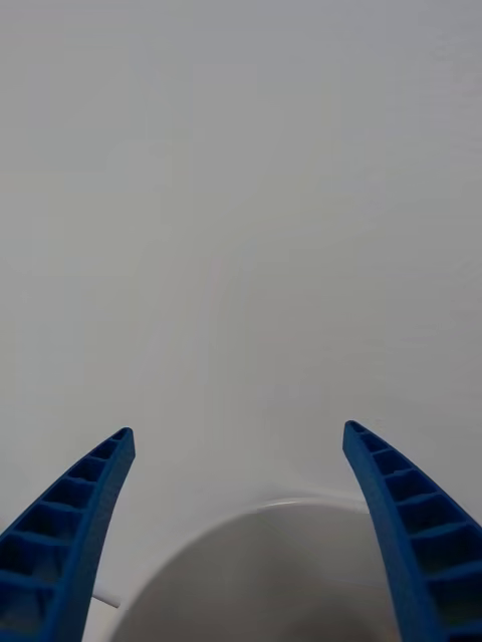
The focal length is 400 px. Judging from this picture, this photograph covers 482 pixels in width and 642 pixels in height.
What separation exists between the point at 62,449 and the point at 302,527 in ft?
0.857

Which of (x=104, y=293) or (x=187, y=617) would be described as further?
(x=104, y=293)

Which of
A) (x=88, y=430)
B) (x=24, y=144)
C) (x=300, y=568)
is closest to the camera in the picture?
(x=300, y=568)

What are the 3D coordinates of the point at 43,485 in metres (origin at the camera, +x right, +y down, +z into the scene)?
(-0.224, 0.187, 0.447)

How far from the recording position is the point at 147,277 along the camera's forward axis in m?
0.286

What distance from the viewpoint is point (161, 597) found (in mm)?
235

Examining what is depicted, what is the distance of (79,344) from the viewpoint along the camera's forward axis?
33.6 cm

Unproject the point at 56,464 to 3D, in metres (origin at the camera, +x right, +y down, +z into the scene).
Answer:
(-0.194, 0.152, 0.415)

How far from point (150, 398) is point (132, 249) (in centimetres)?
12.2

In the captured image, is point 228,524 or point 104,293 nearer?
point 228,524

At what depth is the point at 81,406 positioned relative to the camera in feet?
1.179

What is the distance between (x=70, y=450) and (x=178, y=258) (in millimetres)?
246

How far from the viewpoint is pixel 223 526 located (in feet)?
0.848

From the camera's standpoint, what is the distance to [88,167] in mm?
277

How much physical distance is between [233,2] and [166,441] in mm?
303

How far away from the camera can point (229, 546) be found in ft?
0.852

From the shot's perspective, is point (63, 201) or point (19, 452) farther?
point (19, 452)

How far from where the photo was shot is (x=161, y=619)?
0.230 metres

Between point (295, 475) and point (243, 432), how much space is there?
0.159ft

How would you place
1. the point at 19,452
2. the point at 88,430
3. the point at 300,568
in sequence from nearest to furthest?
1. the point at 300,568
2. the point at 88,430
3. the point at 19,452

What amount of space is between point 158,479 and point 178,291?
0.181 m

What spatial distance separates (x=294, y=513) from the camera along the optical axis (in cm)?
26.1

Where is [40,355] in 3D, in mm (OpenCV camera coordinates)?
(-183, 31, 361)
